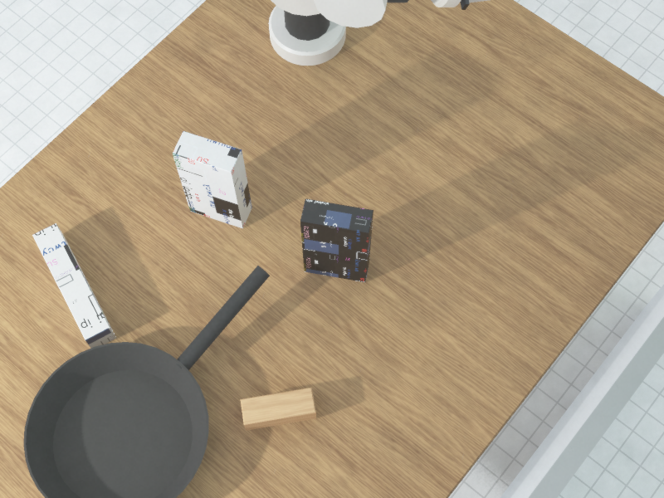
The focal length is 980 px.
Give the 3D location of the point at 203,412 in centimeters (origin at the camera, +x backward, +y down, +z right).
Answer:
(-128.2, 21.5, -16.8)

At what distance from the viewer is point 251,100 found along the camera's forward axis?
1522mm

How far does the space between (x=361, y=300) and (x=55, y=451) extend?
463 millimetres

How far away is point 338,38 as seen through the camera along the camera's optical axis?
1.527 metres

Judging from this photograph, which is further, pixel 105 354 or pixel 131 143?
pixel 131 143

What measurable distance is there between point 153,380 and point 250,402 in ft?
0.478

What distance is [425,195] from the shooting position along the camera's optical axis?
57.25 inches

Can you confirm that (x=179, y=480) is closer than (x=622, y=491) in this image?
Yes

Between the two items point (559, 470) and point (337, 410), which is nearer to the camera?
point (559, 470)

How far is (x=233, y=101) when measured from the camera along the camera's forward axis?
1.521 metres

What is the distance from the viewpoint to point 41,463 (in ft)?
4.167

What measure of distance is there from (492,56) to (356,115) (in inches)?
9.55

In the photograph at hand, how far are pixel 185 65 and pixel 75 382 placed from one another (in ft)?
1.750

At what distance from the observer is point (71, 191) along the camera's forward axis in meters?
1.460

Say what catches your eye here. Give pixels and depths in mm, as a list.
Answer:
- block (278, 408): 1290 mm
- pan (124, 417): 1317 mm
- box (213, 178): 1311 mm

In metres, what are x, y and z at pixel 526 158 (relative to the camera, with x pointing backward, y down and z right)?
(-1.479, -0.137, 0.294)

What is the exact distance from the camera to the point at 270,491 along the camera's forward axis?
1.281m

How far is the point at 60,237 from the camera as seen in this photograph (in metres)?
1.379
